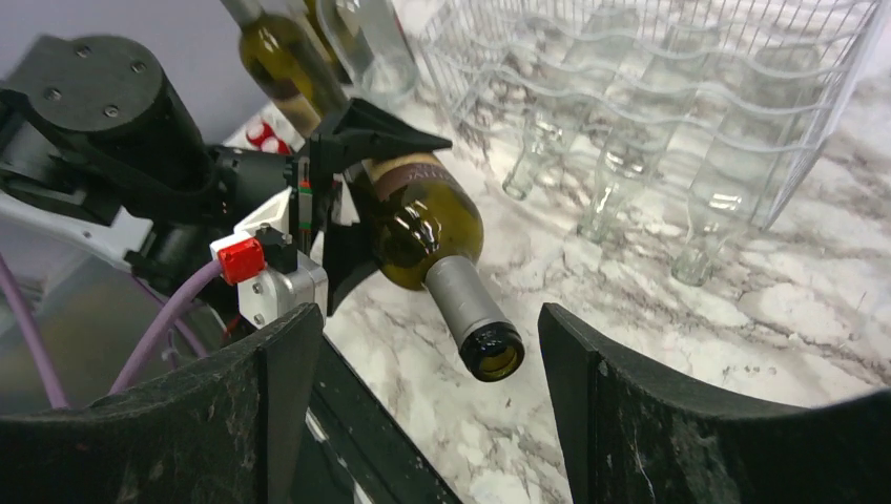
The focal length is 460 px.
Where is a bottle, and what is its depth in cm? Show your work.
Pixel: (283, 60)
Edge pixels: (251, 75), (313, 43)
Apparent span = sqrt((313 - 251)**2 + (75 - 43)**2) = 70 px
True span ~ 7.3 cm
Depth = focal length * true span / apparent span = 460 * 7.3 / 70 = 48.0 cm
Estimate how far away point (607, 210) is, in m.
0.491
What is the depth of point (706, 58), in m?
0.539
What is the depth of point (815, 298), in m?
0.403
